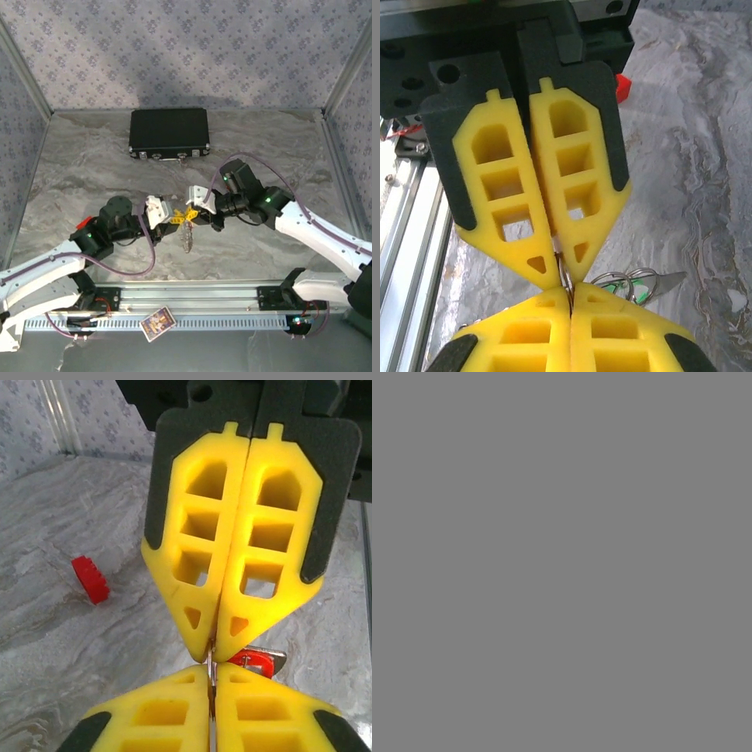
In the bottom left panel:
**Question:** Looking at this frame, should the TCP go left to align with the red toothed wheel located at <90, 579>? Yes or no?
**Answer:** yes

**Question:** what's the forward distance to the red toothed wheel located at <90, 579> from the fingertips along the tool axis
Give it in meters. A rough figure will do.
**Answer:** approximately 0.26 meters

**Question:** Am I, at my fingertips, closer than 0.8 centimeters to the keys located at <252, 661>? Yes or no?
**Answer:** no

